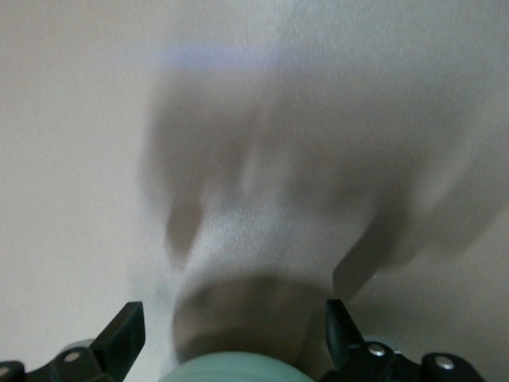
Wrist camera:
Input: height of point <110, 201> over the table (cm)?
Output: Its height is 0.0 centimetres.
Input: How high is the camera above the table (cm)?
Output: The camera is at 12.6 centimetres.
